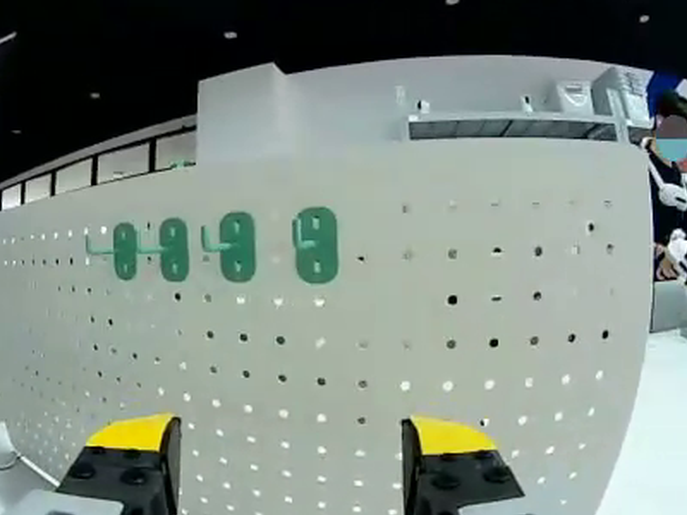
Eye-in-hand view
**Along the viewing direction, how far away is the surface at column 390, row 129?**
101.6 in

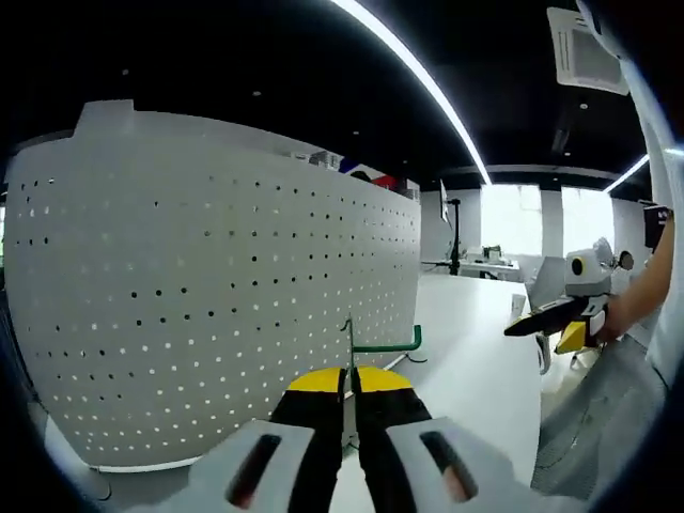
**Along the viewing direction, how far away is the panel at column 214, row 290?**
7.6 in

